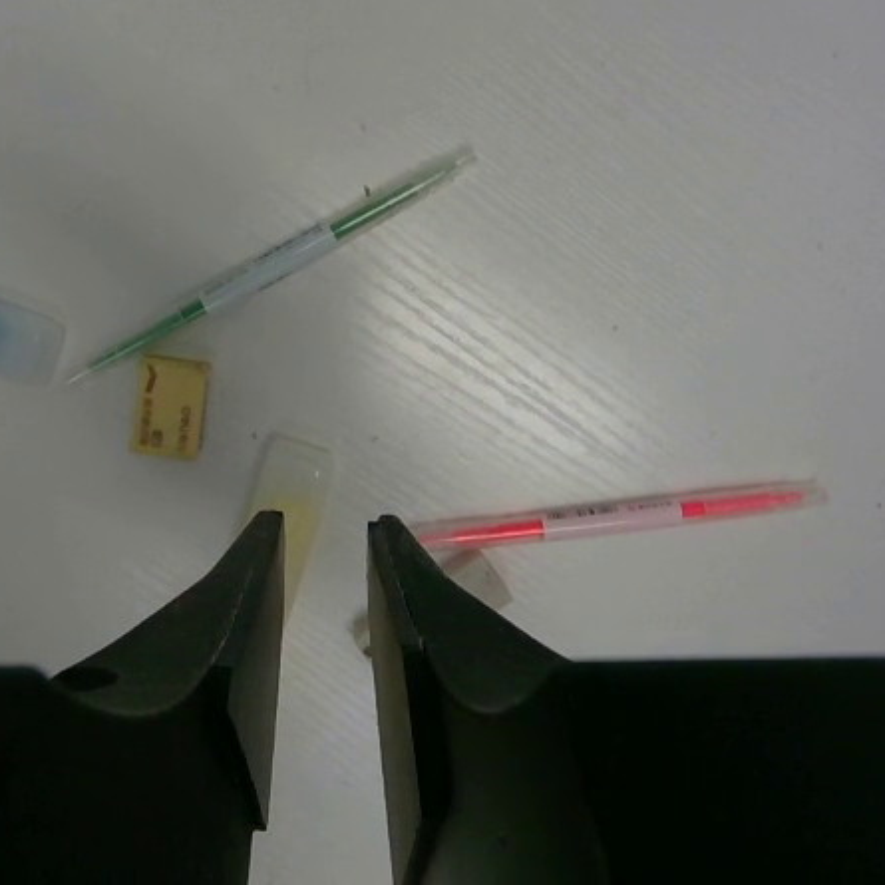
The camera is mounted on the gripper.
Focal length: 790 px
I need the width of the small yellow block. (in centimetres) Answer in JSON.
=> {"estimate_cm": 2.1}
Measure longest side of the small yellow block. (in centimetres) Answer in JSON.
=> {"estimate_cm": 3.3}
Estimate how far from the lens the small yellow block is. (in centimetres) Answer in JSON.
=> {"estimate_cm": 25.5}
